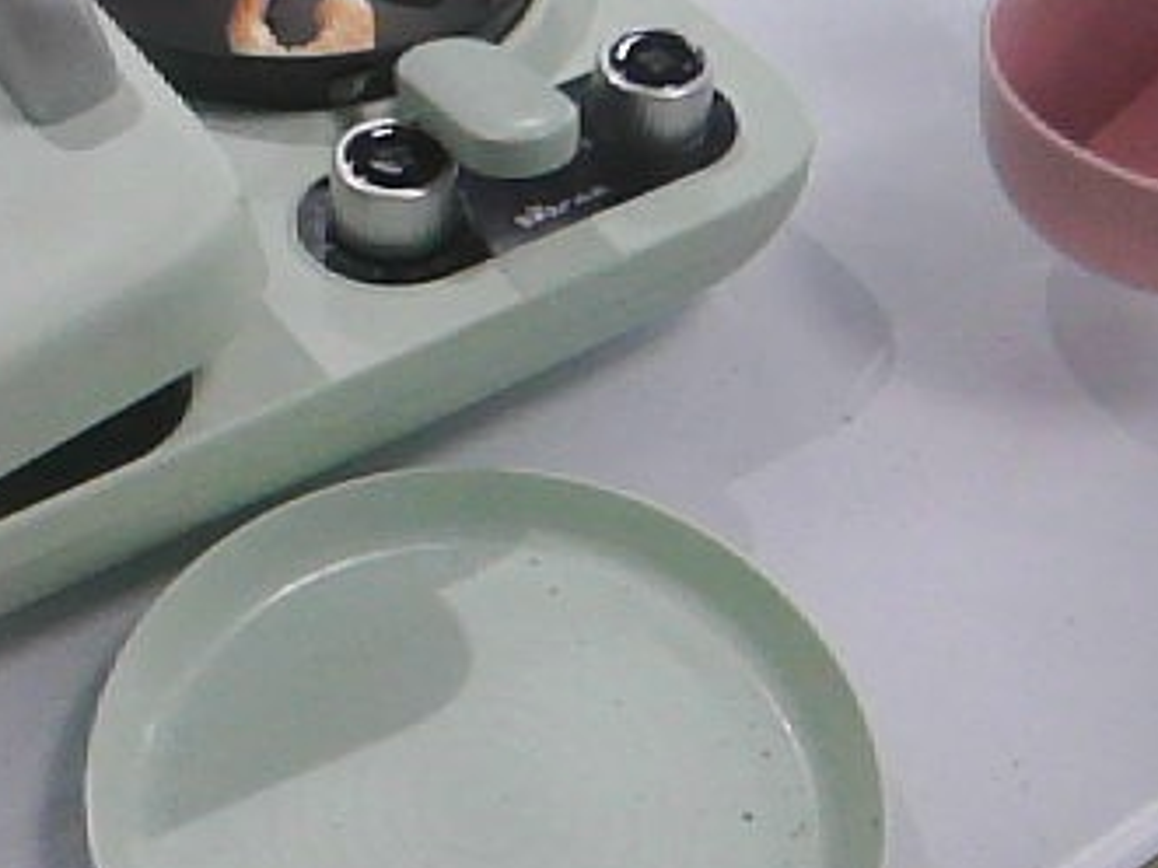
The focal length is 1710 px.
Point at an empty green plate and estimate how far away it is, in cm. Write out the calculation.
Pixel: (488, 761)
Edge pixels: (114, 671), (883, 838)
Apparent span = √((883 - 114)² + (838 - 671)²) = 787 px
Real span ≈ 18.6 cm
Distance = focal length × real span / apparent span = 1710 × 18.6 / 787 = 40.4 cm
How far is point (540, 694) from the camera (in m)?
0.431
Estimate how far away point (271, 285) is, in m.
0.438
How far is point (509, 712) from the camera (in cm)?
42.7
